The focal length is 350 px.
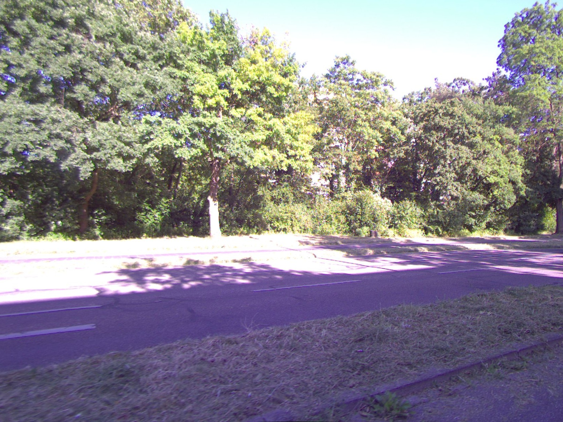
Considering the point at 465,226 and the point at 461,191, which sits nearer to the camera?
the point at 461,191

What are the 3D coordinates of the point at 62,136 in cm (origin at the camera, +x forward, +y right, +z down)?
(1396, -850, -276)

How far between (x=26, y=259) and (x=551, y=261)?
18.2 meters

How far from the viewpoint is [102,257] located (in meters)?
12.7

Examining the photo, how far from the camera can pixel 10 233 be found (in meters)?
18.4

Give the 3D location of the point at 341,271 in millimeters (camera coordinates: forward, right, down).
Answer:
(9857, 1728, 1661)

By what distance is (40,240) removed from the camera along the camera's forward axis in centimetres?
1640

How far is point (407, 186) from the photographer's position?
140 feet

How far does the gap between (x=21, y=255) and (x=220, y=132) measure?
8.79m

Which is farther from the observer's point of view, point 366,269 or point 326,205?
point 326,205

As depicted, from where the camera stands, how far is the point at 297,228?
94.0 ft

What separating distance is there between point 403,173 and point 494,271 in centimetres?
2758

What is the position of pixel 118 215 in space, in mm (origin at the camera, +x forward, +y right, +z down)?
(23361, -10687, 259)

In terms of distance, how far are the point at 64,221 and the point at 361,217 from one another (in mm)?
19852

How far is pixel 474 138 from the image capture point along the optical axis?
2858 cm

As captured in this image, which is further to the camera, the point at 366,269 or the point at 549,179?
the point at 549,179

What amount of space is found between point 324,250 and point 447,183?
691 inches

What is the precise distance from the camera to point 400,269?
998cm

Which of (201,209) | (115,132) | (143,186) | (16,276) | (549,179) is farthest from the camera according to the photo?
(549,179)

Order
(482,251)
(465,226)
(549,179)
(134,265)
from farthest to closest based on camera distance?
(549,179) > (465,226) > (482,251) > (134,265)

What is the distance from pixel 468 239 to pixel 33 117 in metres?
25.3

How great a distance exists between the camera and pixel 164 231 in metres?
25.0

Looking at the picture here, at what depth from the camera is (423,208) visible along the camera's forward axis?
30.4 m
